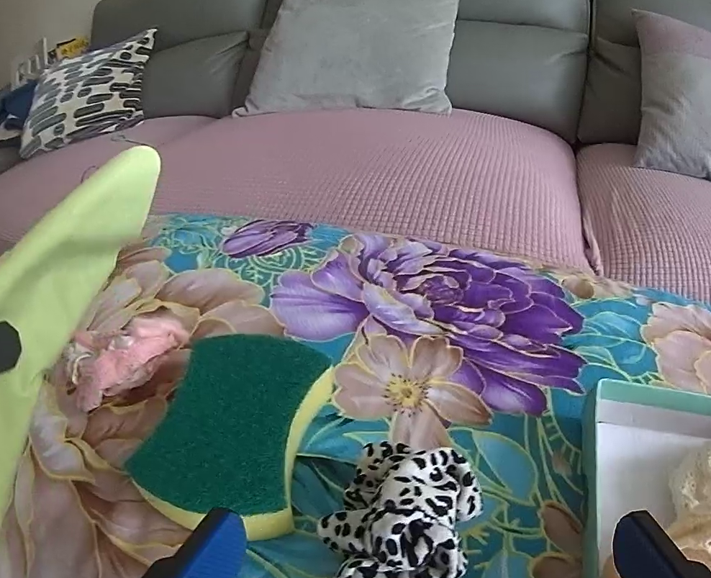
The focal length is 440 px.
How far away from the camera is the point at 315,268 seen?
0.32 metres

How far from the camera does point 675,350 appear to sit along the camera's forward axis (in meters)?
0.23

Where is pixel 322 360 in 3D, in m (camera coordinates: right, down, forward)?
(-0.016, 0.033, 0.206)

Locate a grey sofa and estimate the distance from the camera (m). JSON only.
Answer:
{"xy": [526, 39], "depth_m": 0.752}

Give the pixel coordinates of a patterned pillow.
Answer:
(82, 88)

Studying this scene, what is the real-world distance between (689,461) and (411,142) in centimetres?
49.7

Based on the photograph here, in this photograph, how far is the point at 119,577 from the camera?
0.15m

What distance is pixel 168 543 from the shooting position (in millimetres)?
160

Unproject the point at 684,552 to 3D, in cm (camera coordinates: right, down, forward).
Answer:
(11.8, 9.1, 10.6)

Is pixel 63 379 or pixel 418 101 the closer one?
pixel 63 379

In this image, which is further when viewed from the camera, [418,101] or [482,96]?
[482,96]

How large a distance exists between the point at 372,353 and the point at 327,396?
4.4cm

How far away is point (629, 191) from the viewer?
0.49m

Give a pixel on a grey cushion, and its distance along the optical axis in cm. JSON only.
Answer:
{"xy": [360, 39], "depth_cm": 72.7}

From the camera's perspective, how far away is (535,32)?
29.68 inches

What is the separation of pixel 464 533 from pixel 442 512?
4.4 centimetres

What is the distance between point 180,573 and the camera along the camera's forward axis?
0.07 meters

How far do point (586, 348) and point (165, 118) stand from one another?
112.8 cm

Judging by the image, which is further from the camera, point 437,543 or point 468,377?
point 468,377

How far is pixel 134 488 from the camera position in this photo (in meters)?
0.18

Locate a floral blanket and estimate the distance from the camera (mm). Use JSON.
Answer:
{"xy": [438, 304], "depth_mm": 281}
